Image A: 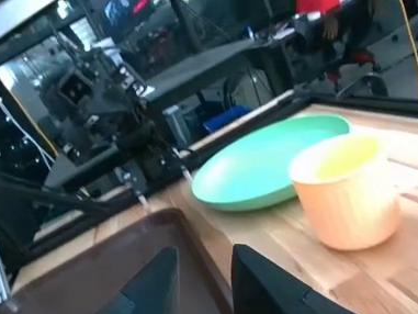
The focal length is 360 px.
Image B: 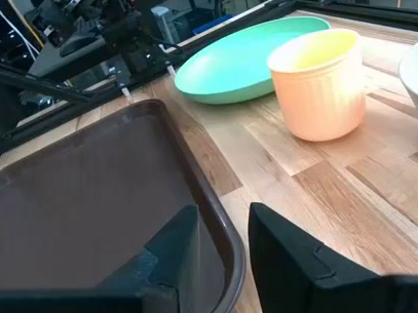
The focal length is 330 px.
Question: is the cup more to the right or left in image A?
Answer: right

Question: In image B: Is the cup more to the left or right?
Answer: right

